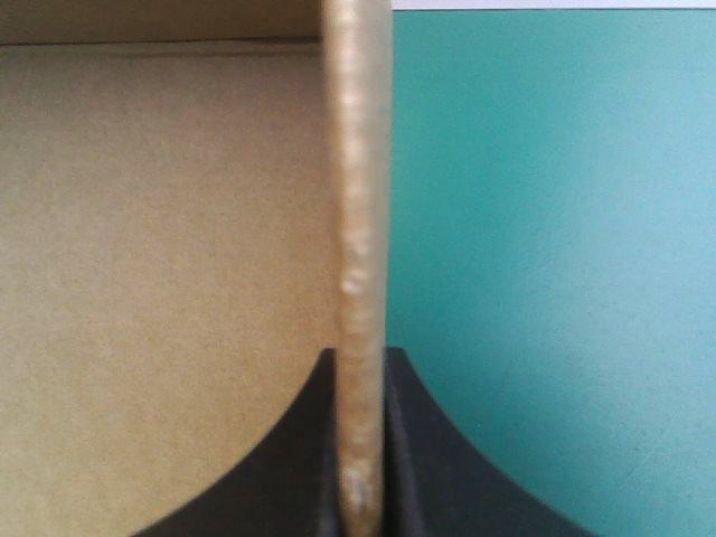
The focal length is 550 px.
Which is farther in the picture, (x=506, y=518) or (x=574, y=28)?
(x=574, y=28)

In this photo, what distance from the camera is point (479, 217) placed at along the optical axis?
399 millimetres

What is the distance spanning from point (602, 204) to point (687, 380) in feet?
0.392

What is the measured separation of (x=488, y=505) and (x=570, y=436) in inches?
11.27

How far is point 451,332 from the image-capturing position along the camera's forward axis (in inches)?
14.64

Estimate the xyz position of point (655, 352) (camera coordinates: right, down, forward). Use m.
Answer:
(0.170, 0.063, 0.319)

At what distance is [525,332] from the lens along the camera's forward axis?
352 millimetres

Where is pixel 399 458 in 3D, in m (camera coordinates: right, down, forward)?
(0.006, 0.030, 0.078)

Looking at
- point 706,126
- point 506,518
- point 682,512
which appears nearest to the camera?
point 506,518

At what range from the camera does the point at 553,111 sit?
1.347 feet

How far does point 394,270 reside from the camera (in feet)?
1.341

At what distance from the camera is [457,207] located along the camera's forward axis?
410mm

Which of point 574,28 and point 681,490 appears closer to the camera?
point 681,490

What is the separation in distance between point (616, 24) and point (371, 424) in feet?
1.405

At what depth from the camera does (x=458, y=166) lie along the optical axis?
424 mm

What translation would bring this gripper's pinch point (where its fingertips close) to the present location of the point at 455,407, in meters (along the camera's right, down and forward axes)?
(0.061, 0.073, 0.229)

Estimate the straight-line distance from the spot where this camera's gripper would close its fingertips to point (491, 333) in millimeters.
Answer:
255

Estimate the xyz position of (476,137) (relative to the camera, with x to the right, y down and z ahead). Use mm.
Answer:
(92, -82, 429)

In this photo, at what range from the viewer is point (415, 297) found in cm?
39.3

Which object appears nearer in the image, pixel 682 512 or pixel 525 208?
pixel 682 512

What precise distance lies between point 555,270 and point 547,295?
1.8cm

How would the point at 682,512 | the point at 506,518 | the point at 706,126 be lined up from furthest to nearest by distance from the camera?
the point at 706,126
the point at 682,512
the point at 506,518

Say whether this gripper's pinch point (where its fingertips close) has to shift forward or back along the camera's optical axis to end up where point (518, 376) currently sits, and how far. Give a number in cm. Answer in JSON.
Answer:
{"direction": "forward", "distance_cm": 22.1}

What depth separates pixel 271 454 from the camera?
3.05 inches

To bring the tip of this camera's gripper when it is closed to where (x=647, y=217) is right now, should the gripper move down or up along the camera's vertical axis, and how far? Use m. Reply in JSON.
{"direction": "up", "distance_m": 0.048}

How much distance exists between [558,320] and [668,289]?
6.4cm
